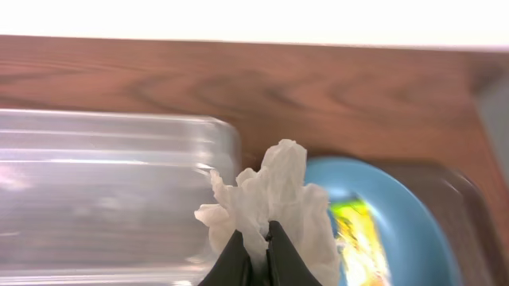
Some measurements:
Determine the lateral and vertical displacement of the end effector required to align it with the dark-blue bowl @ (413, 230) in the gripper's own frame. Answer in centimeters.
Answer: Move the gripper 17.0 cm to the right and 13.4 cm down.
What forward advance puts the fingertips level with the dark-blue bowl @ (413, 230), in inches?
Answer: 5.4 in.
